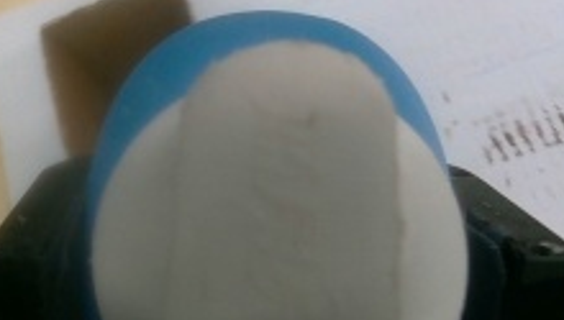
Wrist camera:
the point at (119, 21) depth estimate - 359mm
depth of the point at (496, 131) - 490mm
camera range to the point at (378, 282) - 69mm
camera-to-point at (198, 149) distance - 67mm
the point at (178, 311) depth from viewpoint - 67mm
